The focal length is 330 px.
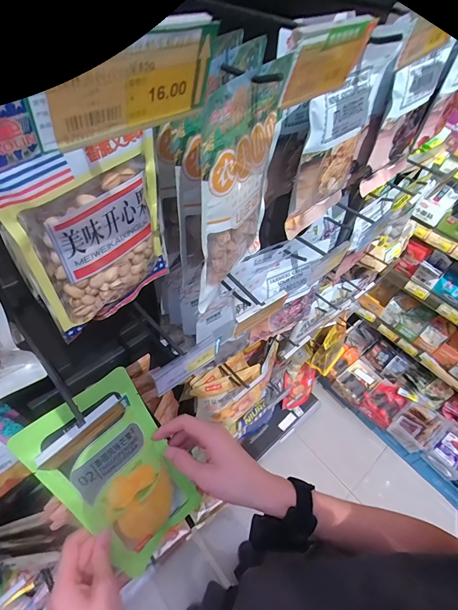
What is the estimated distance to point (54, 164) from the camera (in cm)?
21.7

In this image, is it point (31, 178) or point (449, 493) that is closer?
point (31, 178)

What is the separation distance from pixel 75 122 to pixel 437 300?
1473 millimetres

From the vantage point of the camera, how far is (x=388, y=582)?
277mm

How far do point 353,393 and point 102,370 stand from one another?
4.226ft

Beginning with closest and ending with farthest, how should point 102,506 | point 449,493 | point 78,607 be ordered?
1. point 78,607
2. point 102,506
3. point 449,493

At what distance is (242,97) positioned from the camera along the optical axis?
10.26 inches

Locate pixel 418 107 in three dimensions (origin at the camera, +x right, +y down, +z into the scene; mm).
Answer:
(296, -309, 511)

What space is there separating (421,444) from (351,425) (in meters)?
0.328

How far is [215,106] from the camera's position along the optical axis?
0.234m

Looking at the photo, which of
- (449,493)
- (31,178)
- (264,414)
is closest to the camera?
(31,178)

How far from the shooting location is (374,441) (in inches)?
64.45

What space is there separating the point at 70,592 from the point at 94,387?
7.85 inches

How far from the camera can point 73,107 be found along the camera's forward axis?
133 millimetres

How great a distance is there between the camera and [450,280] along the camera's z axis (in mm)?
1275

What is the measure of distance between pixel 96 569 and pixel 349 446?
153.2 cm

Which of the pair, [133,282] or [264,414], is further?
[264,414]

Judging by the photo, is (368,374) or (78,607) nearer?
(78,607)

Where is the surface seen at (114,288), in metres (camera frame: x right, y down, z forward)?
(-0.112, -0.016, 0.319)

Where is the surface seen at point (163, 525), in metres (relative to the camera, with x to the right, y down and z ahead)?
(-0.086, 0.293, 0.434)

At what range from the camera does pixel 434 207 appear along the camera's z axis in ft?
3.718

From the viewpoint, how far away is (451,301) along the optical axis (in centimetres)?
128.2
